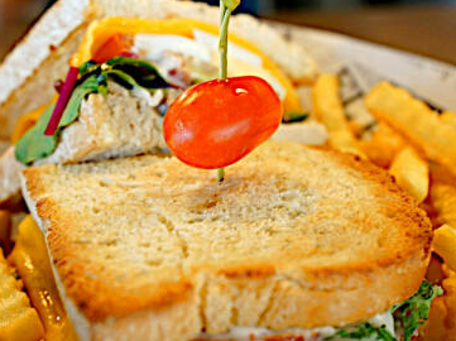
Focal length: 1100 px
1. Find which of the sandwich half at (235, 327) and the melted cheese slice at (191, 47) lies farther from the camera. Answer in JSON.
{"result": "melted cheese slice"}
2. Find which of pixel (259, 305) and pixel (173, 201) lies farther from the camera. Answer in JSON.
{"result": "pixel (173, 201)"}
3. Find which of pixel (97, 101) and pixel (80, 225) lies farther from the camera. Answer in JSON.
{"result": "pixel (97, 101)"}
4. How far does the sandwich half at (235, 327) sit from the toasted bread slice at (224, 248), in centimetres? Roughly is fine. Answer in JSON.
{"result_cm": 2}
